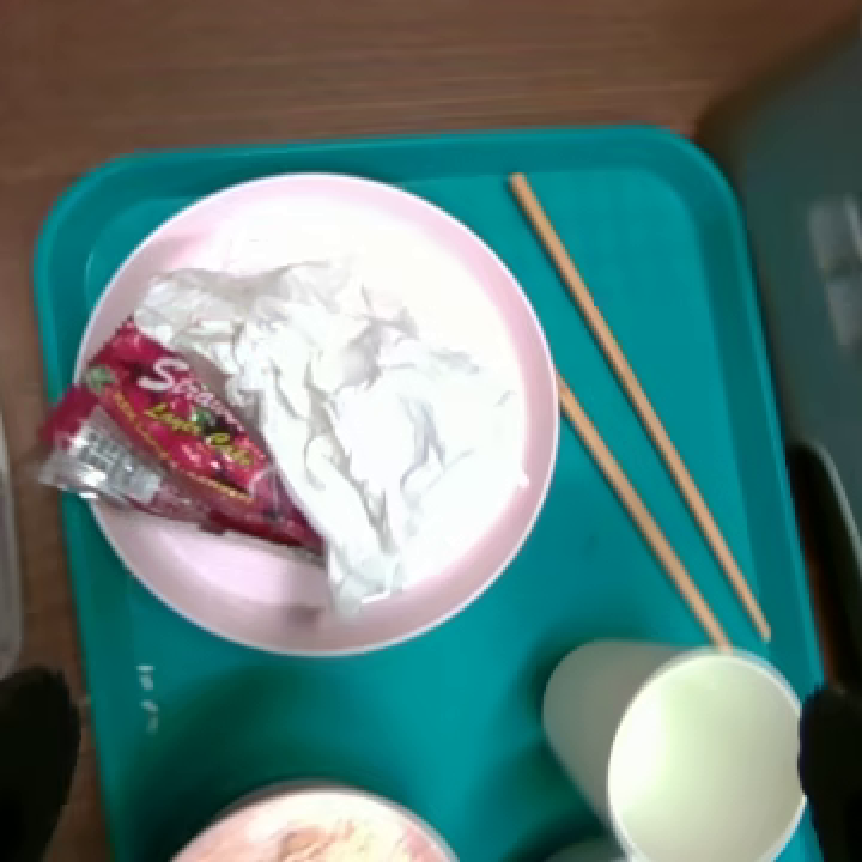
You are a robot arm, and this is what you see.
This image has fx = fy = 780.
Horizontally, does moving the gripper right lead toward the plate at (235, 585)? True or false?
False.
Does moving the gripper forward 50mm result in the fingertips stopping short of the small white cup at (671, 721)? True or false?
True.
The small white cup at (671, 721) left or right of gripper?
Right.
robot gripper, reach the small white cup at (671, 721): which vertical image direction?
Down.
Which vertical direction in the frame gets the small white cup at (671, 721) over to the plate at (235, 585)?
Up.
